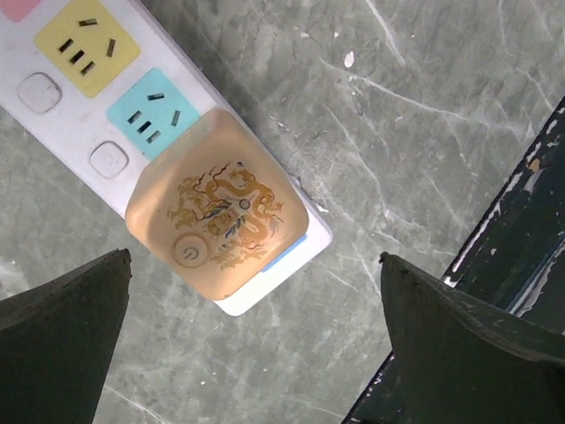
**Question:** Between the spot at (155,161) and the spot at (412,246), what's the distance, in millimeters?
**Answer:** Measured point to point, the spot at (155,161) and the spot at (412,246) are 179 millimeters apart.

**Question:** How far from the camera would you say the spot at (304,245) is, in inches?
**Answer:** Along the camera's viewing axis, the spot at (304,245) is 9.5 inches out.

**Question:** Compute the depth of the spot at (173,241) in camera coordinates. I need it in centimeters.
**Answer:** The z-distance from the camera to the spot at (173,241) is 16.6 centimeters.

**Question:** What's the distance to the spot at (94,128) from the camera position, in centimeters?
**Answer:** Along the camera's viewing axis, the spot at (94,128) is 20.2 centimeters out.

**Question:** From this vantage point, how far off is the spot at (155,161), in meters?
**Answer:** In this image, the depth of the spot at (155,161) is roughly 0.197 meters.

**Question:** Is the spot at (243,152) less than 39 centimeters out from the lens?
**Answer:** Yes

